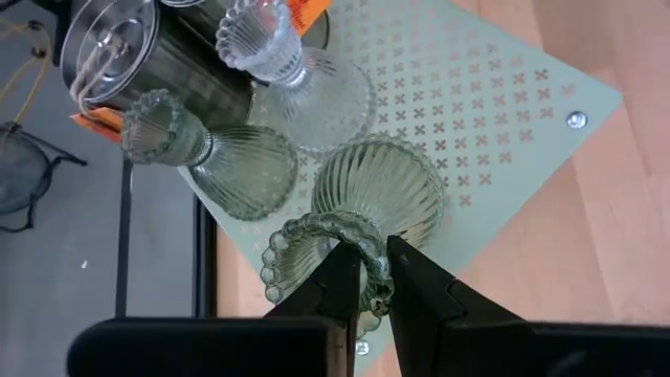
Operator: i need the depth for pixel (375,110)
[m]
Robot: 0.221 meters
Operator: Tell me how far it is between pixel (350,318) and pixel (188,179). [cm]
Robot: 24.5 centimeters
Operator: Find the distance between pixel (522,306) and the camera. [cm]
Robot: 28.2 centimeters
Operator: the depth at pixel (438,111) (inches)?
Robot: 8.0 inches
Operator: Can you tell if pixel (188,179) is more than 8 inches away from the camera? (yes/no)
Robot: yes
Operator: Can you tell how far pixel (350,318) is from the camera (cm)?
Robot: 6.0 centimeters
